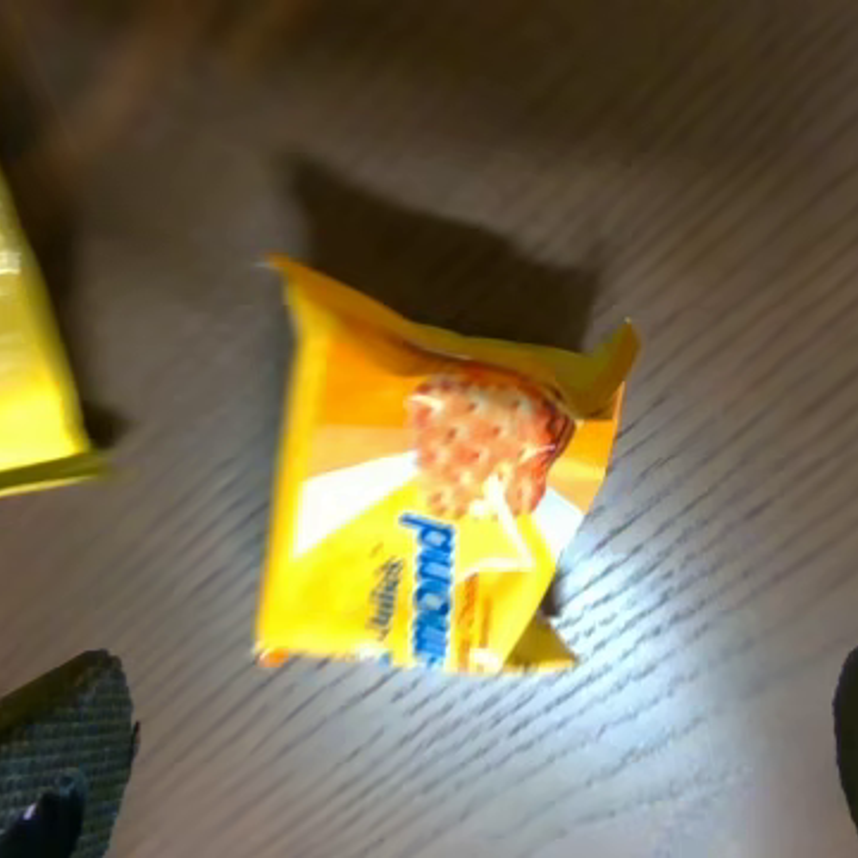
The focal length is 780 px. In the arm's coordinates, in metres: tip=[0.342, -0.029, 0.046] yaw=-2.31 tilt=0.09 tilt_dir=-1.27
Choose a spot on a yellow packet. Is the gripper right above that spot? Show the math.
Yellow packet: pixel (449, 430)
Where the gripper would land: (462, 568)
Offset right in the image ~ -0.002 m
Offset up in the image ~ 0.025 m
Image right, in the arm's axes = (cos(yaw), sin(yaw)) = (cos(-2.31), sin(-2.31)) = (-0.674, -0.739)
Image up, in the arm's axes = (-sin(yaw), cos(yaw)) = (0.739, -0.674)
Move = offset right * image right + offset up * image up = -0.002 * (-0.674, -0.739) + 0.025 * (0.739, -0.674) = (0.020, -0.015) m
Target = tip + move = (0.342, -0.029) + (0.020, -0.015) = (0.362, -0.044) m
Length of the move = sqrt(0.020**2 + (-0.015)**2) = 0.025 m
Lined up (within 0.02 m)? 0.025 >= 0.02, so no
